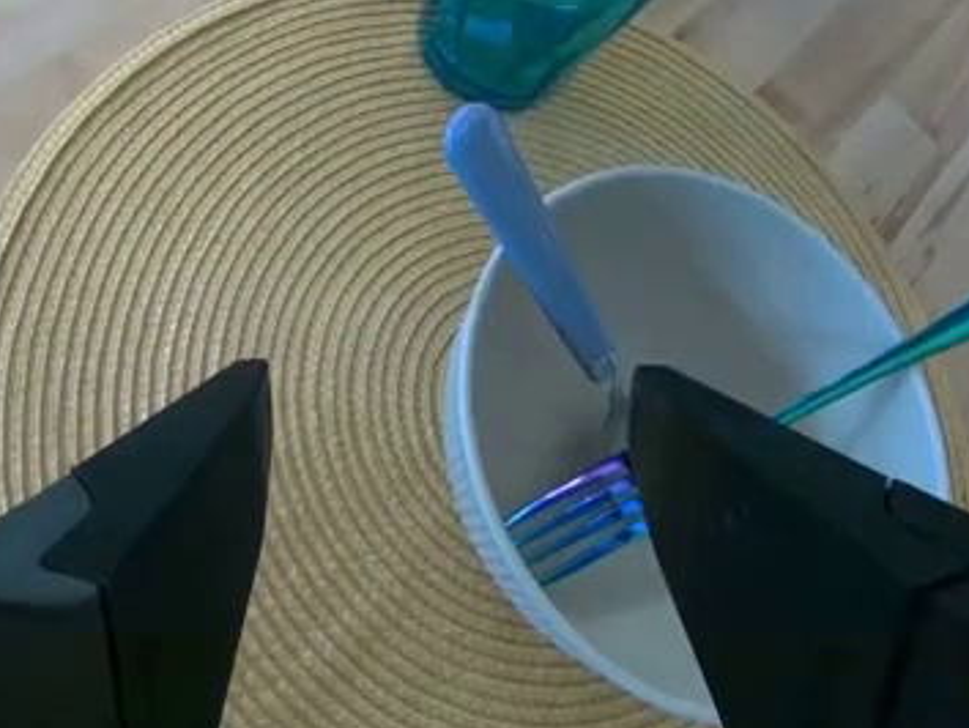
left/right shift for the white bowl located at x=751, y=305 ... right 12.2 cm
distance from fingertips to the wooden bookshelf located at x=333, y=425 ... can't see any wooden bookshelf
